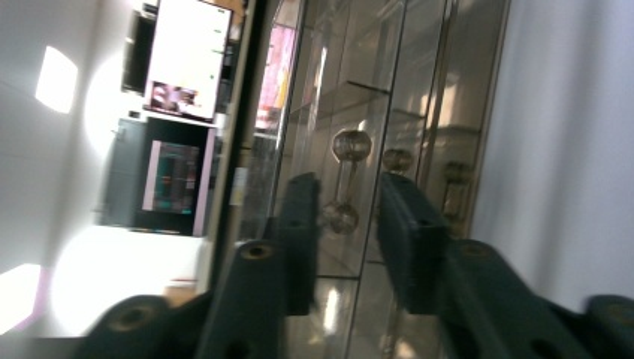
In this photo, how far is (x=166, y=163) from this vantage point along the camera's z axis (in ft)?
5.044

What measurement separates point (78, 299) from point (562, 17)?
161.26 inches

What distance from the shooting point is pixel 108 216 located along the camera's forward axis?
320.8 cm

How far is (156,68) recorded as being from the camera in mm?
1434

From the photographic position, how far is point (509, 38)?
0.164 m

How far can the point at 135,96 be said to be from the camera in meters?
3.156

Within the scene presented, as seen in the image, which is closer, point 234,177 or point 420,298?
point 420,298

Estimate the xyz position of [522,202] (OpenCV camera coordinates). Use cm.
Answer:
(9.2, 1.0, 14.5)

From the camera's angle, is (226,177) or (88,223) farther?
(88,223)

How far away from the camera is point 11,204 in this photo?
2.597 metres

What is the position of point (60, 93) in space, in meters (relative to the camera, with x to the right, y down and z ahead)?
(-2.297, -0.772, 2.879)

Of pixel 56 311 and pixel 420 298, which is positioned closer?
pixel 420 298

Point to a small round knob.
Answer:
(352, 142)

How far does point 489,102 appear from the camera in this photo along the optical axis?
0.167 m

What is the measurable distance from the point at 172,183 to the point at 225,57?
25.22 inches

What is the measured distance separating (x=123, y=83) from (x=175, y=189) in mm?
2142

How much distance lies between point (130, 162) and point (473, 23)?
3.586 meters

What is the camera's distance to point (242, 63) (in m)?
1.205
